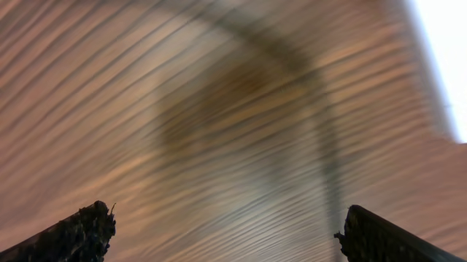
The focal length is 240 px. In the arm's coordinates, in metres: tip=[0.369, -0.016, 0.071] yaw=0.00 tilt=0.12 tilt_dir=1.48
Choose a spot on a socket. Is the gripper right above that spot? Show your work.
Socket: at (445, 57)
Spot straight below the gripper: (231, 144)
Gap right in the image ≈ 0.116 m
Gap up in the image ≈ 0.062 m
Image right, in the arm's axes = (cos(yaw), sin(yaw)) = (cos(0.00), sin(0.00)) = (1.000, 0.000)
Image up, in the arm's axes = (-sin(yaw), cos(yaw)) = (0.000, 1.000)
Move = gap right * image right + gap up * image up = 0.116 * (1.000, 0.000) + 0.062 * (0.000, 1.000) = (0.116, 0.062) m
Goal = tip + move = (0.369, -0.016) + (0.116, 0.062) = (0.485, 0.046) m
Distance to move = sqrt(0.116^2 + 0.062^2) = 0.132 m
Lined up (within 0.02 m)? 0.132 >= 0.02, so no
